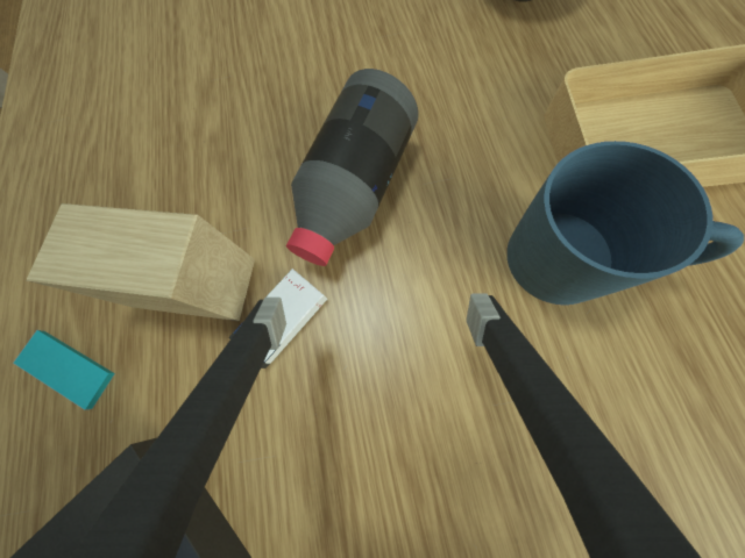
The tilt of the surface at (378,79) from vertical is 83°.
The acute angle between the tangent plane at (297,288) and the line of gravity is 90°.
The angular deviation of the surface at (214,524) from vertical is 0°.
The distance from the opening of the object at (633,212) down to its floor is 6.9 centimetres.
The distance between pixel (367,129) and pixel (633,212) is 17.6 centimetres.
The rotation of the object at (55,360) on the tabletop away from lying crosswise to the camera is 25°.
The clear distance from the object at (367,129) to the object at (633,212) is 9.4 centimetres.
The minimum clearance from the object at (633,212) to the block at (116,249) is 19.1 centimetres.
